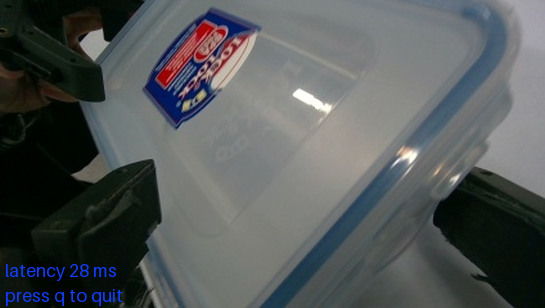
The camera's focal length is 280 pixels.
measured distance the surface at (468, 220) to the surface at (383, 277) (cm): 5.8
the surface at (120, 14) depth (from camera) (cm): 22.0
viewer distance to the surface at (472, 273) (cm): 10.8
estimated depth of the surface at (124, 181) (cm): 7.5
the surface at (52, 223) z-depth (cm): 5.7
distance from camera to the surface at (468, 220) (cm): 7.6
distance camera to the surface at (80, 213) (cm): 6.1
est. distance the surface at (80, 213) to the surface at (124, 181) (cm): 1.6
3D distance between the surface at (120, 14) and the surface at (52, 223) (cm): 21.9
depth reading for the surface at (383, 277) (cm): 12.1
